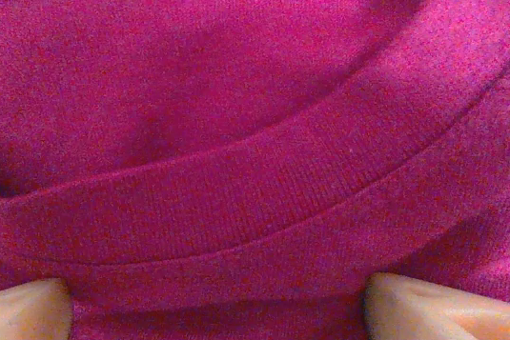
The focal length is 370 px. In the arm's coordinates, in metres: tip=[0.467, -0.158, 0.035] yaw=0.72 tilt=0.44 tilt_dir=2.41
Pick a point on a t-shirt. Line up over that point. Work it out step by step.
T-shirt: pixel (210, 127)
Spot straight below the gripper: (215, 292)
Gap right in the image ≈ -0.001 m
Gap up in the image ≈ 0.042 m
Image right, in the arm's axes = (cos(yaw), sin(yaw)) = (cos(0.72), sin(0.72)) = (0.752, 0.659)
Image up, in the arm's axes = (-sin(yaw), cos(yaw)) = (-0.659, 0.752)
Move = gap right × image right + gap up × image up = -0.001 × (0.752, 0.659) + 0.042 × (-0.659, 0.752) = (-0.028, 0.031) m
Goal = tip + move = (0.467, -0.158) + (-0.028, 0.031) = (0.439, -0.127) m
Length of the move = √((-0.028)² + 0.031²) = 0.042 m
Lined up before moving (within 0.02 m)? 0.042 ≥ 0.02, so no
